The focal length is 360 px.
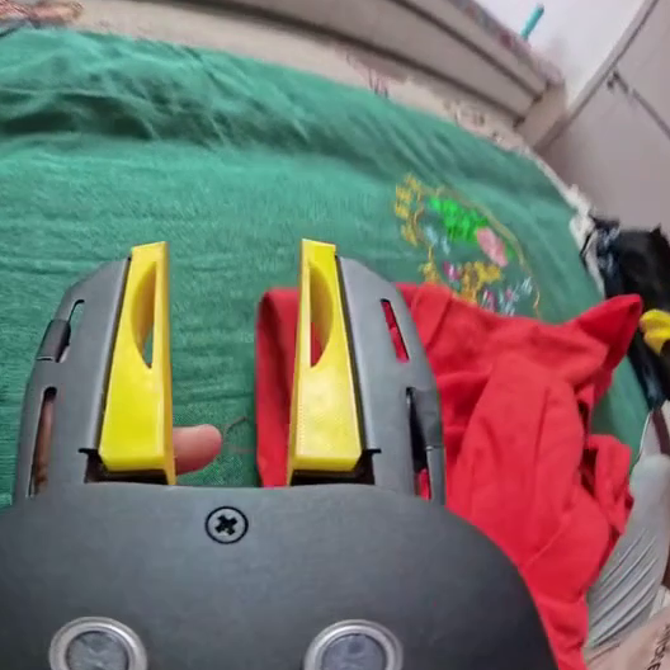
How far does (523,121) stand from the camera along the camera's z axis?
110.36 inches

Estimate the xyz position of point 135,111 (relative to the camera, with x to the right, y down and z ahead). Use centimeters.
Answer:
(-23.4, -26.8, 32.5)

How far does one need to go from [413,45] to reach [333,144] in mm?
1696

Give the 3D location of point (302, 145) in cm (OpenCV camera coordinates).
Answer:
(-3.8, -27.7, 47.8)

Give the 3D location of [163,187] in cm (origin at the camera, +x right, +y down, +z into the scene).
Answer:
(-17.2, -14.8, 31.1)

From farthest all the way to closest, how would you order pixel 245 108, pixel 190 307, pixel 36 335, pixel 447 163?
1. pixel 447 163
2. pixel 245 108
3. pixel 190 307
4. pixel 36 335

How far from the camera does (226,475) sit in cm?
24.1

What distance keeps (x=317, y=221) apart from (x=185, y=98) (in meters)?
0.249

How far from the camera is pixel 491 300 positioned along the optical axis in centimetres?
55.5

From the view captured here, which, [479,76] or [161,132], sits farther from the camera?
[479,76]

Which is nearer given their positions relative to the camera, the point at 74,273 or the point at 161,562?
the point at 161,562

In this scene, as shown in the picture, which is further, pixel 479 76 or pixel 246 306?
pixel 479 76

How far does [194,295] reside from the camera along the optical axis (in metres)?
0.281

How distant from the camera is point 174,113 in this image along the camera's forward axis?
360mm

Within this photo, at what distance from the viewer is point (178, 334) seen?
0.260m

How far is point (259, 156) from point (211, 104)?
104 mm

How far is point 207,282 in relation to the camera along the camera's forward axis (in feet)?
0.961

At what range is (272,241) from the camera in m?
0.353

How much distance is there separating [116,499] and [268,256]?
313 mm

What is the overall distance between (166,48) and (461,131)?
79.6cm

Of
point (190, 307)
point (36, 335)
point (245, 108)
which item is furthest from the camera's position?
point (245, 108)

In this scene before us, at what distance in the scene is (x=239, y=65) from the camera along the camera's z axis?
46.6 centimetres
